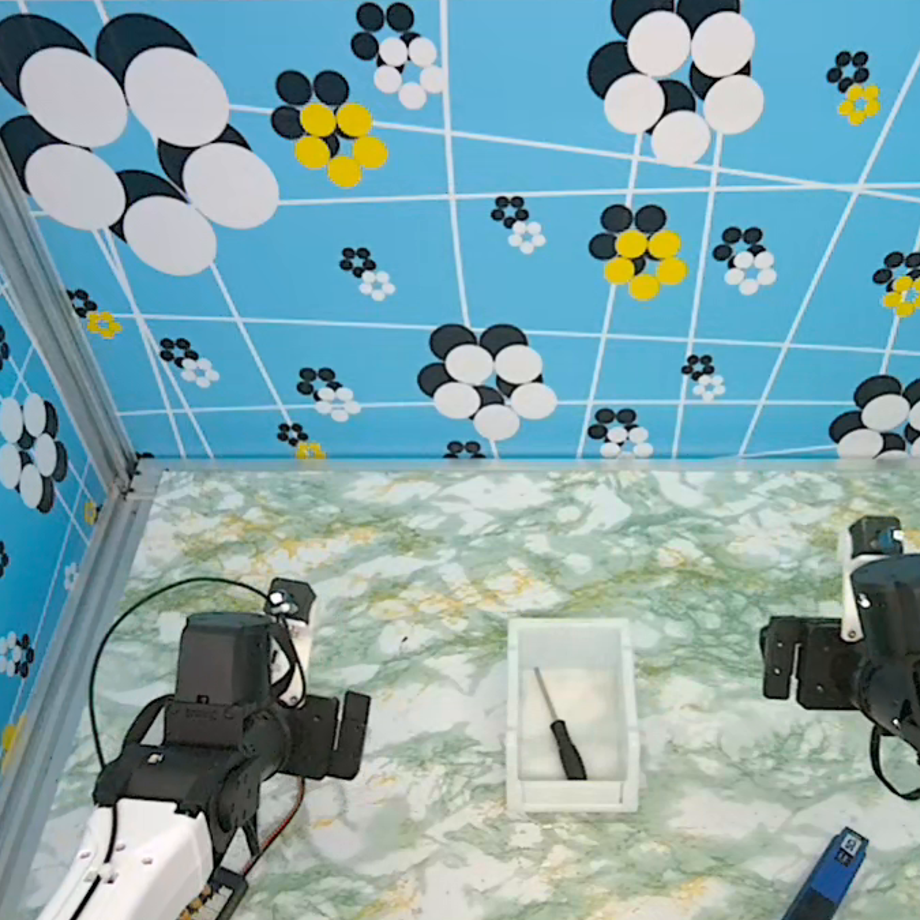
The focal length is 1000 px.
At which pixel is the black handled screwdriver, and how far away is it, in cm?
(574, 763), 95.7 cm
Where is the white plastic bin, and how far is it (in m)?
(588, 668), 1.040 m
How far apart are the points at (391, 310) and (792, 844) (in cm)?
68.7
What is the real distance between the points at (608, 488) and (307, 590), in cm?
52.3
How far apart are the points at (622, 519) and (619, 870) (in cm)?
42.8
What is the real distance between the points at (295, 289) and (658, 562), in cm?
50.0
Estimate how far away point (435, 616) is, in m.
1.087
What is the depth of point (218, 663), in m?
0.642
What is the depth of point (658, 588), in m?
1.103
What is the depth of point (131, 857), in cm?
53.4
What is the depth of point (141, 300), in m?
1.087
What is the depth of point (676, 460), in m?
1.270
